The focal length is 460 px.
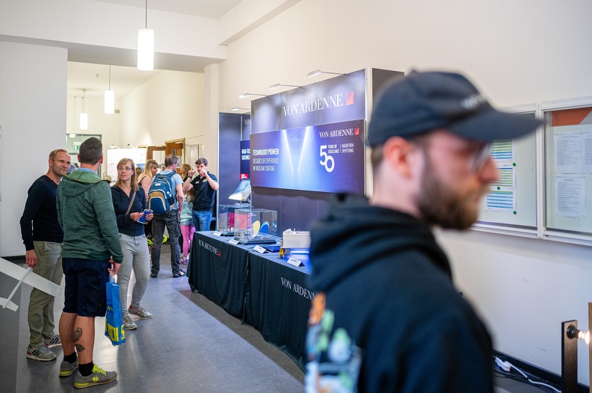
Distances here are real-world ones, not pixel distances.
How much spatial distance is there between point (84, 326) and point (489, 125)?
2872mm

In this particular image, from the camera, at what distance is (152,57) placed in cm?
516

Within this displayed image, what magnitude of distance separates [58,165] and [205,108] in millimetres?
5150

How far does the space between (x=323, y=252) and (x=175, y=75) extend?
1074 cm

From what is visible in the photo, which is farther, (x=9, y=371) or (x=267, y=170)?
(x=267, y=170)

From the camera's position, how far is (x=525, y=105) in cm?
297

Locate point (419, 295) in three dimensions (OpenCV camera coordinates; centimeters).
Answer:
(15, 12, 55)

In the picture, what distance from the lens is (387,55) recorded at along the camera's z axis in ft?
13.8

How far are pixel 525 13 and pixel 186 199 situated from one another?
4.98 m

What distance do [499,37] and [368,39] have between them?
1.52 meters

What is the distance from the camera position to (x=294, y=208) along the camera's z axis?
5.41m

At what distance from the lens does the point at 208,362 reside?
329 centimetres

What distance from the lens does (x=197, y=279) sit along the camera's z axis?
5.29 metres

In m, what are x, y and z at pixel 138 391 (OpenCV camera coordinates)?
(-0.98, 1.21, 2.84)

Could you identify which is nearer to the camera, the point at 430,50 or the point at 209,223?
the point at 430,50

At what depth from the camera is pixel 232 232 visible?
195 inches

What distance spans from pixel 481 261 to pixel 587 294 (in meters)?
0.77

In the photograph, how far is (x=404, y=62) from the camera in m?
4.02

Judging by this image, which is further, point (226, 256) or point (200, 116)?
point (200, 116)

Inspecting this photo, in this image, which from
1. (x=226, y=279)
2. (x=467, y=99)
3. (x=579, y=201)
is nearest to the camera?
(x=467, y=99)

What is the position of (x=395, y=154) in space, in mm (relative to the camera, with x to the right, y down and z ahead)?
(138, -59, 633)

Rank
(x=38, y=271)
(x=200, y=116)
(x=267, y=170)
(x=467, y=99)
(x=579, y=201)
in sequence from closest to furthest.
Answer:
(x=467, y=99)
(x=579, y=201)
(x=38, y=271)
(x=267, y=170)
(x=200, y=116)

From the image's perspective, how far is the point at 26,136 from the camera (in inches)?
272
